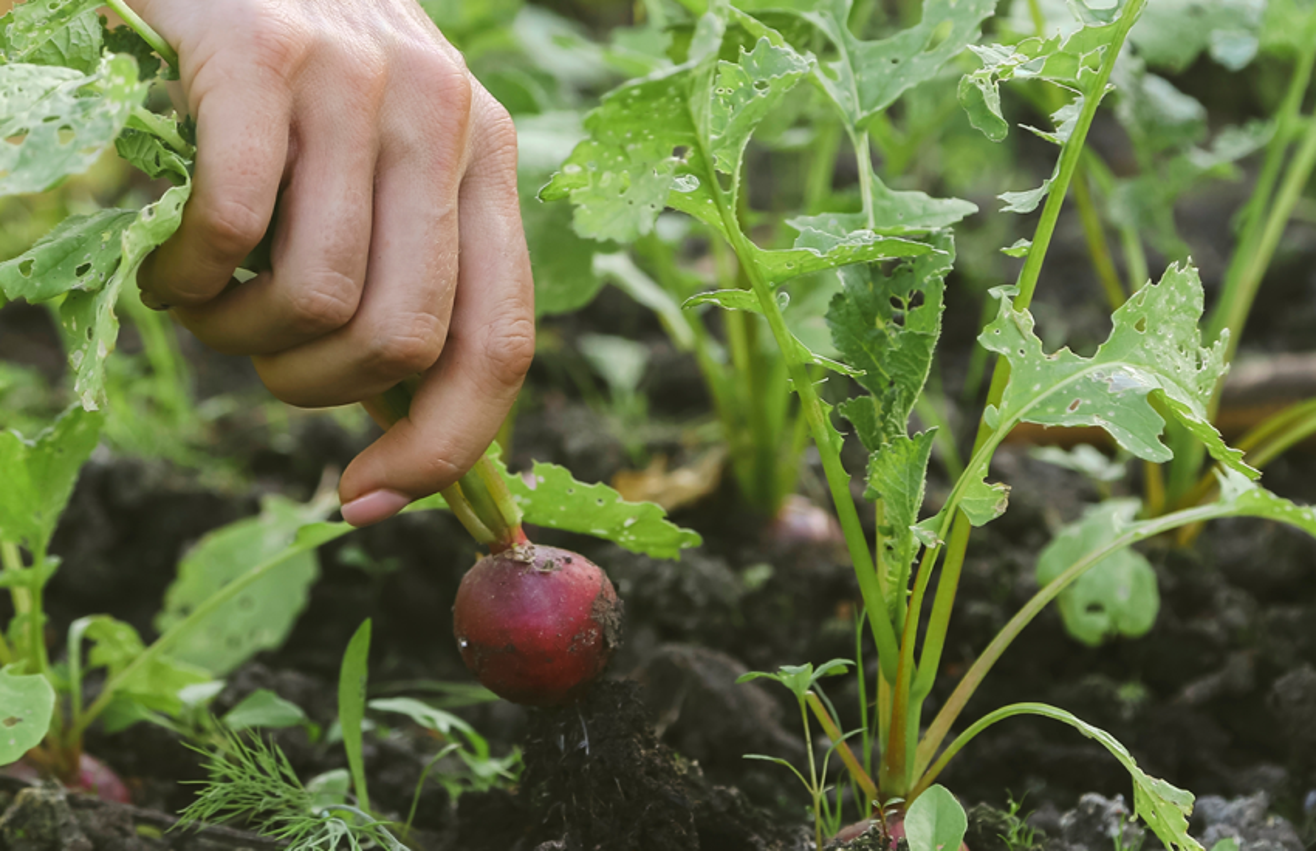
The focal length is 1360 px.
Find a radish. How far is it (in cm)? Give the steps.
Position in the image: (519, 593)
Endpoints: (398, 386), (578, 695)
Span in the image = sqrt((578 - 398)^2 + (695 - 386)^2) = 358 px
True span: about 8.1 cm
Distance = focal length * true span / span in the image = 1360 * 8.1 / 358 = 30.8 cm
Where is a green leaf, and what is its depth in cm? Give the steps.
Position in the image: (1121, 372)
Endpoints: (979, 341), (1220, 375)
Span in the image = sqrt((1220 - 979)^2 + (375 - 341)^2) = 243 px
True span: about 5.2 cm
Distance = focal length * true span / span in the image = 1360 * 5.2 / 243 = 29.1 cm
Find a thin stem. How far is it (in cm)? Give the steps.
Position in the image: (821, 437)
Endpoints: (705, 153), (891, 673)
Span in the image = sqrt((891 - 705)^2 + (673 - 153)^2) = 552 px
True span: about 12.3 cm
Distance = focal length * true span / span in the image = 1360 * 12.3 / 552 = 30.3 cm
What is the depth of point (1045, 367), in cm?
29.0
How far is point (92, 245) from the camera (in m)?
0.273
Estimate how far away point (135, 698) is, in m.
0.374
